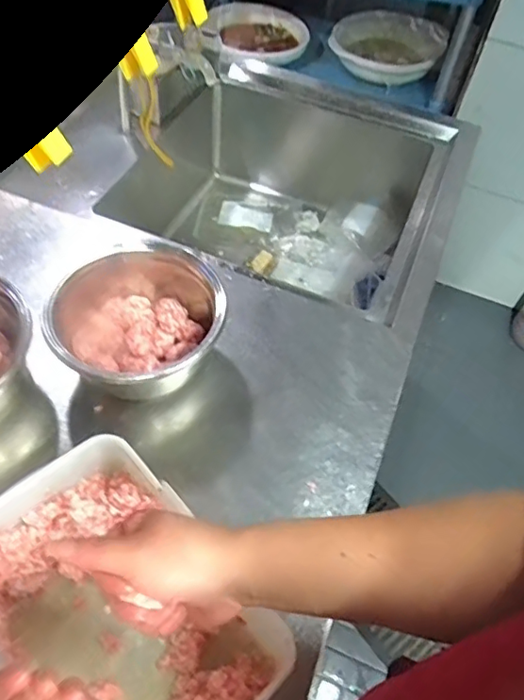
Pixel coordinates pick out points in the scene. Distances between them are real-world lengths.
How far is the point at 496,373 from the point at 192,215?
105.0 centimetres

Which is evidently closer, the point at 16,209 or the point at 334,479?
the point at 334,479

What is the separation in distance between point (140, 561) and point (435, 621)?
0.194m

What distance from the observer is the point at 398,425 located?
1885 millimetres

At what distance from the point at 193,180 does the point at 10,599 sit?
1.077 meters

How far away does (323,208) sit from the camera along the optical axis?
136.0cm

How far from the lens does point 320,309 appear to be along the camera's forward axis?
0.832 m

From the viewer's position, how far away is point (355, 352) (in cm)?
78.8

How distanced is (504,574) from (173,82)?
108.4 cm

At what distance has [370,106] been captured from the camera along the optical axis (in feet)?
3.902

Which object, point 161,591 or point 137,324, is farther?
point 137,324

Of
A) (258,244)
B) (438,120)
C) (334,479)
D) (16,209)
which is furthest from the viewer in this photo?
(258,244)

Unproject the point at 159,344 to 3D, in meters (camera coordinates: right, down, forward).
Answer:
(-0.134, -0.007, 0.731)

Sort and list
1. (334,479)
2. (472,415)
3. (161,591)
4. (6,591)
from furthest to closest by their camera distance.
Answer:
(472,415) > (334,479) > (6,591) > (161,591)

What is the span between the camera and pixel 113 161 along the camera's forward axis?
1.062 metres

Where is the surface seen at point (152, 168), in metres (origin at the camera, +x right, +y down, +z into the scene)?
(-0.242, -0.400, 1.234)

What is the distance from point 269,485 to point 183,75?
2.802 ft

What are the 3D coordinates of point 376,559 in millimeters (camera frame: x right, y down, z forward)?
(74, 135, 361)

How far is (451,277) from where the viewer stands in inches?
80.36

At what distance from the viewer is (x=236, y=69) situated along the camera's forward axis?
1.228 meters

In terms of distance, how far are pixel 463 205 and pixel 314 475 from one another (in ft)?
4.396

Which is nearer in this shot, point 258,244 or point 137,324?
point 137,324

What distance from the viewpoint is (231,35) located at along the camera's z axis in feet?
6.609
